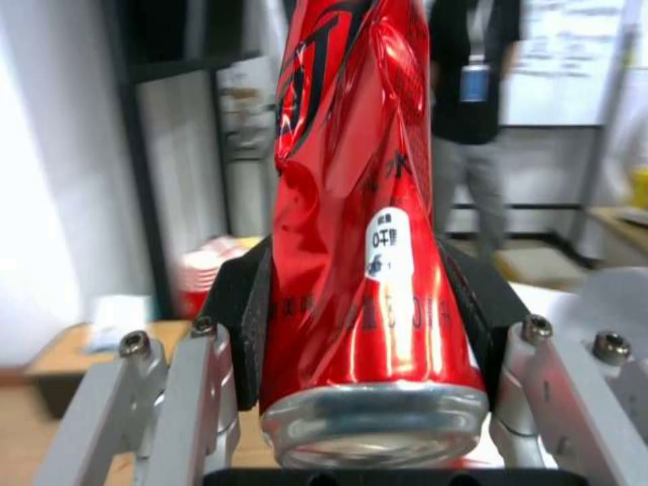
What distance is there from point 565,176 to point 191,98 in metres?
2.621

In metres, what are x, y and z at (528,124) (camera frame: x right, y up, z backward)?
(1.376, 0.617, -2.208)

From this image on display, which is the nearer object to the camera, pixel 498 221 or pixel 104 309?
pixel 104 309

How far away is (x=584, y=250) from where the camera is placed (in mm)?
2345

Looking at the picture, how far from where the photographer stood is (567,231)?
2.548m

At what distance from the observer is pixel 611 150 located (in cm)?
219.4

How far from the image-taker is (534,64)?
2.083m

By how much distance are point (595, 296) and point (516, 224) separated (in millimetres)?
2579

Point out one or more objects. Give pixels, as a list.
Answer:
- can (357, 223)

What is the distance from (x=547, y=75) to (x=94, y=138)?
2.484m

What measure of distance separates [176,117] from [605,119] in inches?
105.36

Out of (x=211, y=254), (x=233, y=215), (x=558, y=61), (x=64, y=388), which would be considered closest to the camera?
(x=64, y=388)

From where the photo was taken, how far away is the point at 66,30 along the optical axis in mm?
580

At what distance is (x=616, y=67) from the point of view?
2091mm

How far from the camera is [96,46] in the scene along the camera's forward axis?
643 mm

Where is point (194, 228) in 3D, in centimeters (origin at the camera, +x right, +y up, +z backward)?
(-40.5, 4.0, -101.5)

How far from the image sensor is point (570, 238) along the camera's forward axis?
2.495 metres

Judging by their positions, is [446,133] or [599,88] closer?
[446,133]
